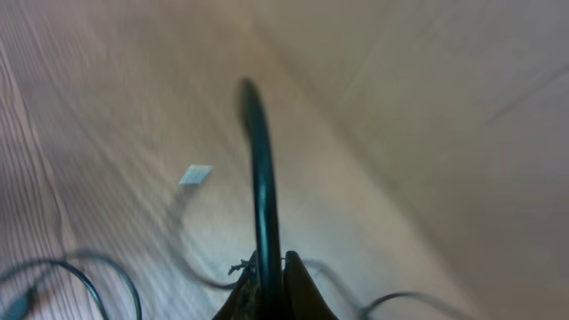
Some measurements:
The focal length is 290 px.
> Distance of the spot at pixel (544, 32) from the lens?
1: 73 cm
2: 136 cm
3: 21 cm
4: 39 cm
3
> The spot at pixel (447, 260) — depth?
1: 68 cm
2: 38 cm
2
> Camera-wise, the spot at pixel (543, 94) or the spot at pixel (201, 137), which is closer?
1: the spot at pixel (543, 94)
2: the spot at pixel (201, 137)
1
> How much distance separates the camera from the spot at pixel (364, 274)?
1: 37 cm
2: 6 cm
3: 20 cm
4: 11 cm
1
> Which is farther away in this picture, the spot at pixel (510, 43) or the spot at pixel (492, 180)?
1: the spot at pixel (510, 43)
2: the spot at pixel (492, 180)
2
